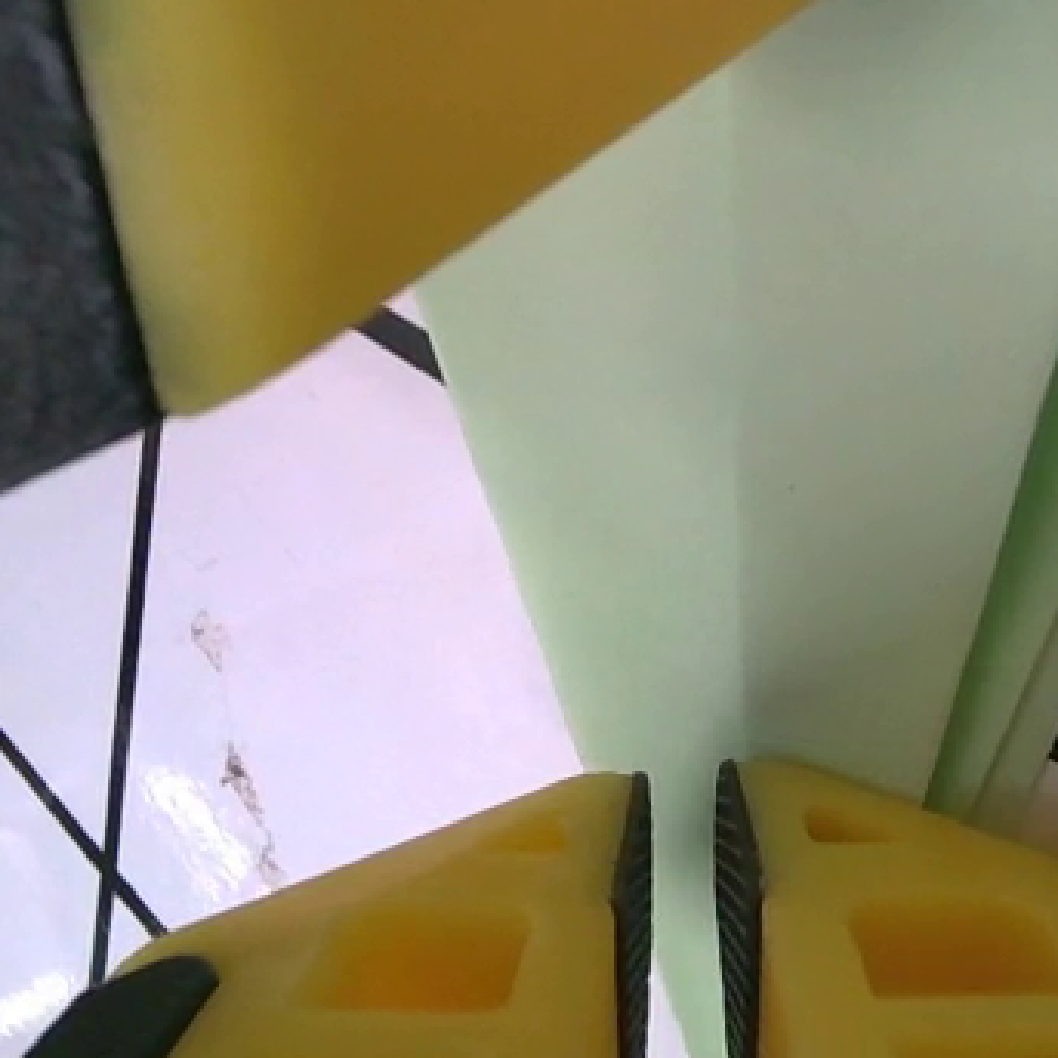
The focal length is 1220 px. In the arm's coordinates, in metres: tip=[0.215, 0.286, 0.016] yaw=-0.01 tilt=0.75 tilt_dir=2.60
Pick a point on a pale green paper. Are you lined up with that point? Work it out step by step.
Pale green paper: pixel (748, 362)
Going straight down, the gripper lands at: (728, 808)
Offset right in the picture ≈ 0.005 m
Offset up in the picture ≈ 0.036 m
Picture right, in the arm's axes = (cos(yaw), sin(yaw)) = (cos(-0.01), sin(-0.01)) = (1.000, -0.010)
Picture up, in the arm's axes = (-sin(yaw), cos(yaw)) = (0.010, 1.000)
Move = offset right * picture right + offset up * picture up = 0.005 * (1.000, -0.010) + 0.036 * (0.010, 1.000) = (0.005, 0.036) m
Target = tip + move = (0.215, 0.286) + (0.005, 0.036) = (0.220, 0.322) m
Length of the move = sqrt(0.005^2 + 0.036^2) = 0.036 m
Lined up (within 0.02 m)? 0.036 >= 0.02, so no
